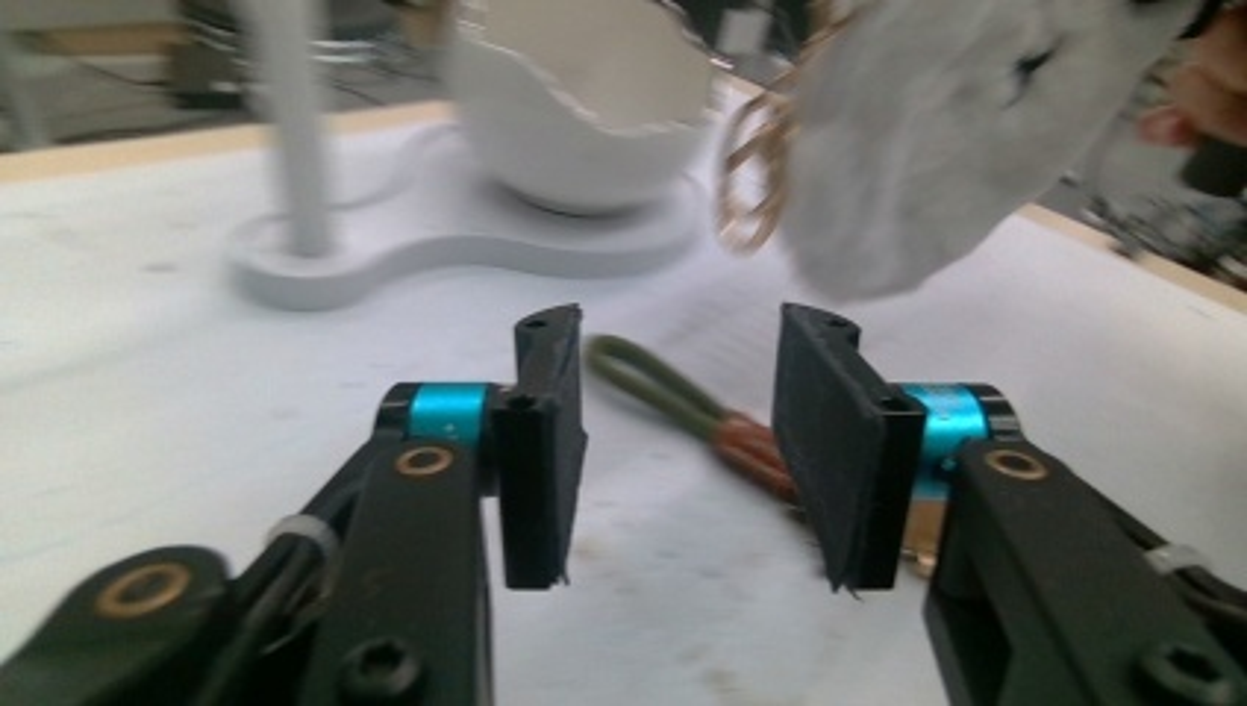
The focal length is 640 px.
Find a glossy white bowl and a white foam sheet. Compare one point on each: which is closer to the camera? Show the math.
Glossy white bowl: pixel (577, 75), depth ≈ 37.0 cm
White foam sheet: pixel (189, 398), depth ≈ 20.6 cm
Depths: 20.6 < 37.0
Closer: white foam sheet
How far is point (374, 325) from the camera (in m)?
0.251
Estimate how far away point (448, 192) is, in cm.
31.9
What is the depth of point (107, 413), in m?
0.195
